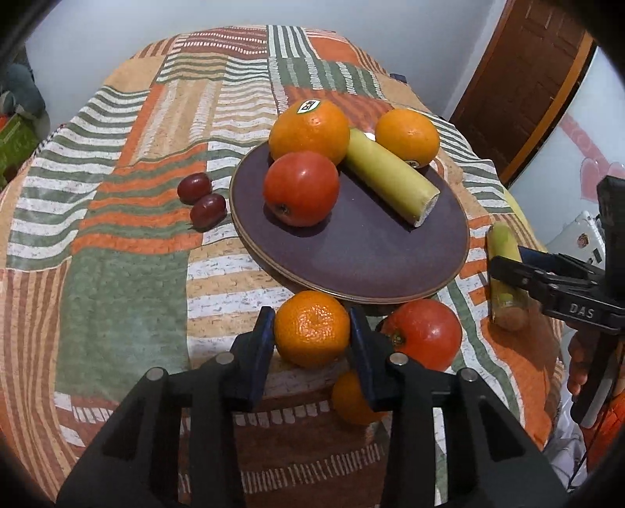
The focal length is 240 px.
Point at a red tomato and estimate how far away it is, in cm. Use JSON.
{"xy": [300, 188], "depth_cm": 13.3}
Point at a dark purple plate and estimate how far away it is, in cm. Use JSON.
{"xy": [351, 258], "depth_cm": 15.6}
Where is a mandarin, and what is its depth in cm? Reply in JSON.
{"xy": [311, 332], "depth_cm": 9.9}
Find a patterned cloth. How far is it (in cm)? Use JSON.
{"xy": [129, 274], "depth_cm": 12.1}
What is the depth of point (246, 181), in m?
0.170
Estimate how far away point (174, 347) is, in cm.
10.4
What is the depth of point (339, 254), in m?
0.157
